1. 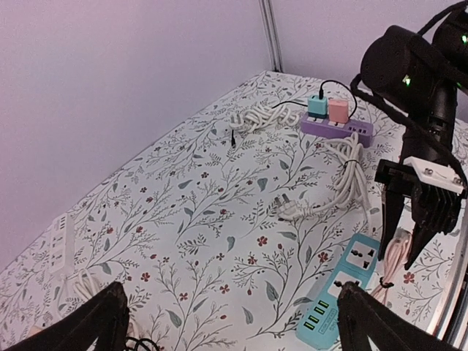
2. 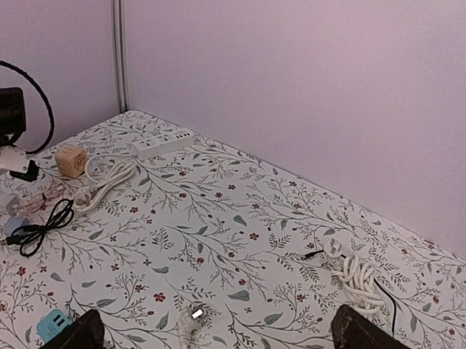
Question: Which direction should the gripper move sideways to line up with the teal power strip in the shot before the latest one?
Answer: right

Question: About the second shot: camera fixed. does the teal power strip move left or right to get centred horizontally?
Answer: right

